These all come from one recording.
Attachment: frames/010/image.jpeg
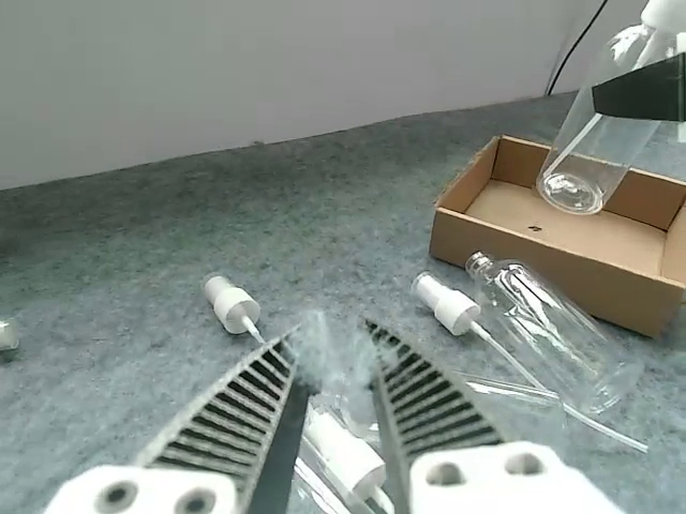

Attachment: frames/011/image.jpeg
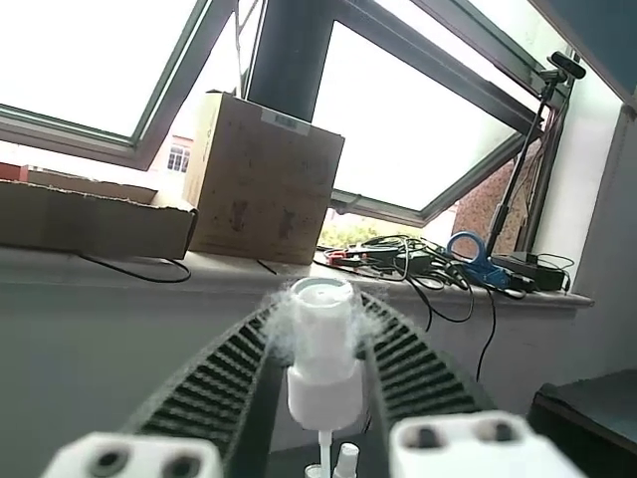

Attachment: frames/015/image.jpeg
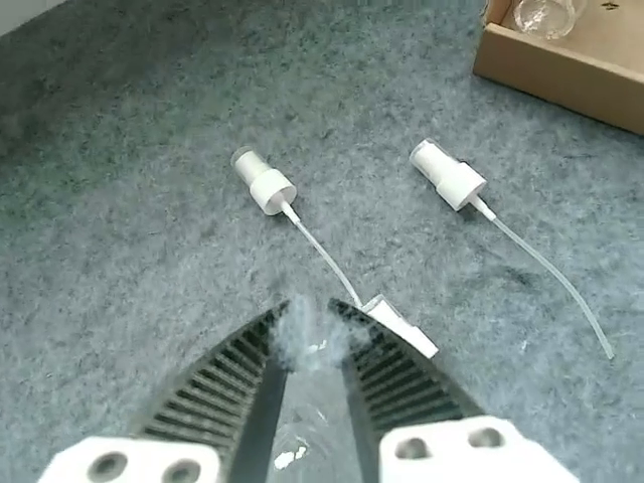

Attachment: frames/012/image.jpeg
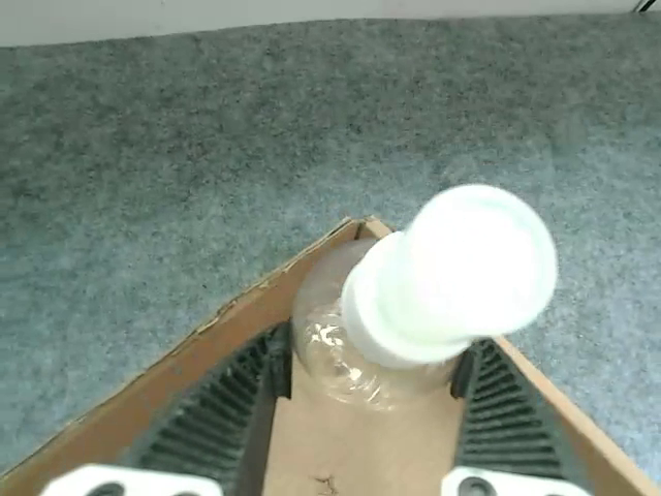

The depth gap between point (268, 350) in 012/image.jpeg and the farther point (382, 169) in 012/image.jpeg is 12.5 cm.
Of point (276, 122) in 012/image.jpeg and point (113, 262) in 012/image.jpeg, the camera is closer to point (113, 262) in 012/image.jpeg.
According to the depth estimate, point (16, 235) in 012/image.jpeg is 20.1 cm from the camera.
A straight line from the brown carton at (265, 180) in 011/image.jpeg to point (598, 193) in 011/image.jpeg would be 104.4 cm long.
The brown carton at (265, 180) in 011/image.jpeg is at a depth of 58.0 cm.
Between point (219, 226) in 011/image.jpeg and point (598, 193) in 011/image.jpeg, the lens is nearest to point (219, 226) in 011/image.jpeg.
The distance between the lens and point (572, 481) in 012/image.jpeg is 7.4 cm.
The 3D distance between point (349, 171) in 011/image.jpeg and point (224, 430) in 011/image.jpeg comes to 127.3 cm.
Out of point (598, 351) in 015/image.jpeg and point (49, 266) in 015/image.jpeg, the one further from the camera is point (49, 266) in 015/image.jpeg.
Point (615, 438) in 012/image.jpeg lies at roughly 19.0 cm from the camera.
